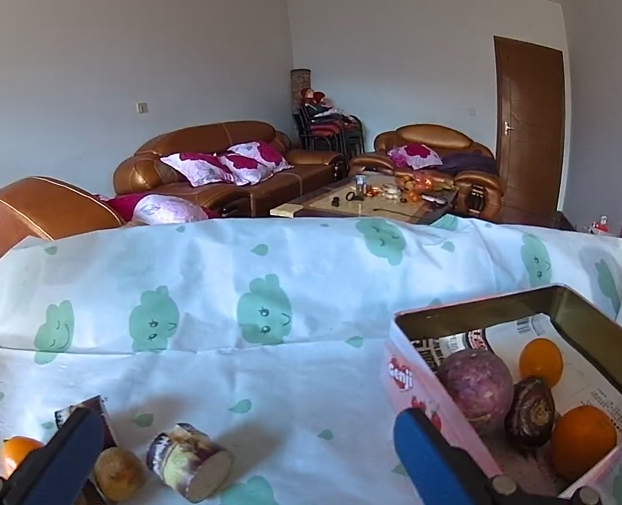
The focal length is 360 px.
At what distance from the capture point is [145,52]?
2.359m

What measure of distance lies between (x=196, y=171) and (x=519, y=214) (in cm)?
357.7

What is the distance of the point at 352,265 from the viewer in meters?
0.298

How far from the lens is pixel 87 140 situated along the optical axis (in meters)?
2.064

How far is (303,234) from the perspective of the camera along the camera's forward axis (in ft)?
1.016

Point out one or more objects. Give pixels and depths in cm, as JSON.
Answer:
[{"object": "round purple fruit", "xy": [476, 388], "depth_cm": 15.8}, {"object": "pink tin", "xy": [416, 377], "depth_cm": 17.6}, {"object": "yellow-brown fruit", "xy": [121, 472], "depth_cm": 12.5}, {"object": "dark fruit", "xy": [531, 411], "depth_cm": 15.9}]

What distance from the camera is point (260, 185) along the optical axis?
2541 millimetres

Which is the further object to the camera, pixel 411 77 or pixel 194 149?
pixel 411 77

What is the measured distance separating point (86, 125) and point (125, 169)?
1.520 ft

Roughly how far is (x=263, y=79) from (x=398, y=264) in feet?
13.402

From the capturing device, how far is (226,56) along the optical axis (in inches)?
126.20

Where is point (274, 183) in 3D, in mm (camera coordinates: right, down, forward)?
(-262, -519, 2620)

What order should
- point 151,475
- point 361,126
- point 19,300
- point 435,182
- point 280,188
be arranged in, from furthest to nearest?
point 361,126
point 280,188
point 435,182
point 19,300
point 151,475

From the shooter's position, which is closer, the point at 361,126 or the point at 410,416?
the point at 410,416

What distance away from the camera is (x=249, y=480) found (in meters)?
0.148

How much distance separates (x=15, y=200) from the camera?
899 mm

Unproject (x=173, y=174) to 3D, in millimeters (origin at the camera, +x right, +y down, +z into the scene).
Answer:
(-922, -564, 2273)

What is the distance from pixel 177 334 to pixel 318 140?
3.989 m
